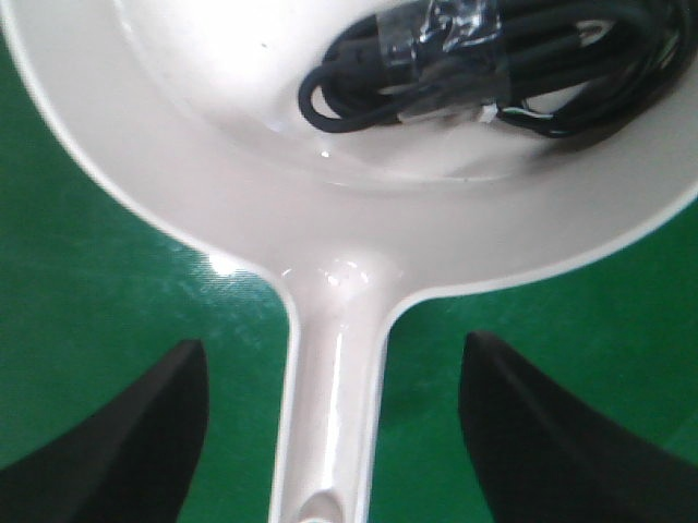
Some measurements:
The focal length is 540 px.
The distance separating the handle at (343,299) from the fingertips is 2in.
